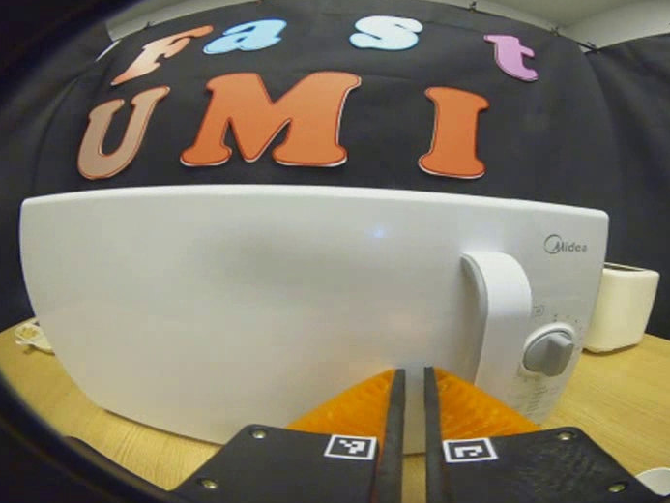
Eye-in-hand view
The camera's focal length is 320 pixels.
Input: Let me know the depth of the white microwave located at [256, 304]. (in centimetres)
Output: ~14.2 centimetres
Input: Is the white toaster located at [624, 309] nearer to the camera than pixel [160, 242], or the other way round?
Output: pixel [160, 242]
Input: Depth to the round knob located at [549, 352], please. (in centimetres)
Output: ~13.5 centimetres
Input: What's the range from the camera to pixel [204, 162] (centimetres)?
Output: ~65.0 centimetres
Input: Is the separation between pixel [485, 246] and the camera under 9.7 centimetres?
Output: no
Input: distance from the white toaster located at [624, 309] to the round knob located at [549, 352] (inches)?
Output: ~11.8 inches
